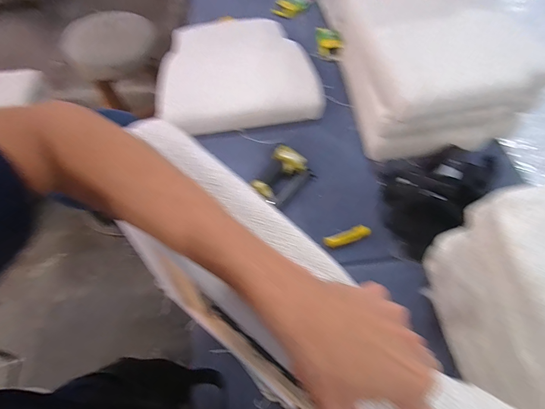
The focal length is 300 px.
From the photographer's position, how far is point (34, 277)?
1.523 metres

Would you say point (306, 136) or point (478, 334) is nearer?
point (478, 334)

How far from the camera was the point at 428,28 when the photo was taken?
2.821 feet

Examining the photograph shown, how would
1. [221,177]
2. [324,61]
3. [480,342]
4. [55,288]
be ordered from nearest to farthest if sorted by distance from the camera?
[221,177] → [480,342] → [324,61] → [55,288]

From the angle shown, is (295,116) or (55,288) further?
(55,288)

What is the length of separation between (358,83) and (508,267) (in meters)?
0.697

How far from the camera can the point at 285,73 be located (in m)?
1.048

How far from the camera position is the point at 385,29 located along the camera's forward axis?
0.851m

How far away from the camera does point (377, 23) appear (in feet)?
2.855

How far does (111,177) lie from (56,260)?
1.713m

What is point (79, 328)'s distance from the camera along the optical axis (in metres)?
1.575

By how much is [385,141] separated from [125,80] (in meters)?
1.668

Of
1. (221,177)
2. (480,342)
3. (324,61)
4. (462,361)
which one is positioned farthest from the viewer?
(324,61)

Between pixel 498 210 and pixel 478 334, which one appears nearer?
pixel 498 210

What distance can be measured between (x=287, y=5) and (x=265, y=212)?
1417 mm

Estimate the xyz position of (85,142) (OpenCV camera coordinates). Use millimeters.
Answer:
(-140, -46, 222)

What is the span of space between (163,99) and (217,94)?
177mm

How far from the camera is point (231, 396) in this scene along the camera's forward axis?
643 millimetres

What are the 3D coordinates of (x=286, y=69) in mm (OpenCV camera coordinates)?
(48, -476, 1053)

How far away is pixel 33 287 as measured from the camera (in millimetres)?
1525

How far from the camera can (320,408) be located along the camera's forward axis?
19.9 cm

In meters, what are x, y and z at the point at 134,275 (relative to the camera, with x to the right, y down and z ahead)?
(-0.781, 0.398, 1.684)

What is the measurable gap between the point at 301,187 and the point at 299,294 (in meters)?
0.683
